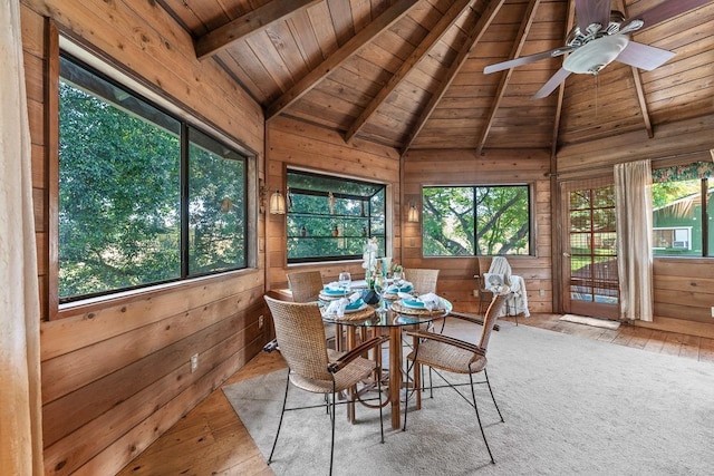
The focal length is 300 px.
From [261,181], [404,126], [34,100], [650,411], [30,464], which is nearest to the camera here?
[30,464]

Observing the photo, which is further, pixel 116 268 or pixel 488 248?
pixel 488 248

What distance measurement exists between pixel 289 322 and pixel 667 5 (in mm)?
2876

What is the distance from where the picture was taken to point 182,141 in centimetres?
227

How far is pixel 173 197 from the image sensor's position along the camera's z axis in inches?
85.4

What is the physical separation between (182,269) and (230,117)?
1.44 metres

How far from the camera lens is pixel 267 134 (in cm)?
341

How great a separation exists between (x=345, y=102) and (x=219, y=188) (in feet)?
6.49

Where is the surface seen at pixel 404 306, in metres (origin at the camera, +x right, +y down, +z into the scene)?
(0.33, 0.47, 2.04)

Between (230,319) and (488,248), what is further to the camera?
(488,248)

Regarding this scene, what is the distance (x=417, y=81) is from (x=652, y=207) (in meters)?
3.51

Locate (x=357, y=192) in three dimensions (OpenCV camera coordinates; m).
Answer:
(0.01, -0.69, 4.47)

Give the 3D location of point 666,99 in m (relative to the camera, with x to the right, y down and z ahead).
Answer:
(3.82, -1.71, 3.64)

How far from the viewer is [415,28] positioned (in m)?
2.95

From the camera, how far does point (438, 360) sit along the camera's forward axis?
6.27 ft

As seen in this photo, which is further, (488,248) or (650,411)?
(488,248)

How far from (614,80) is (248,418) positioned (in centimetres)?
538

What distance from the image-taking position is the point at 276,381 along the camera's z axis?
2.57m

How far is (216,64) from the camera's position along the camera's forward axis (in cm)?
251

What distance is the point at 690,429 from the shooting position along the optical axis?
1.88 metres

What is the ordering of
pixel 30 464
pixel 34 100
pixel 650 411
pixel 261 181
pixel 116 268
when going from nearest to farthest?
pixel 30 464
pixel 34 100
pixel 116 268
pixel 650 411
pixel 261 181

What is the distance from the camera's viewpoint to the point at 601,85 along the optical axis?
382cm

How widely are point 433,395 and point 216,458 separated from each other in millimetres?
1539
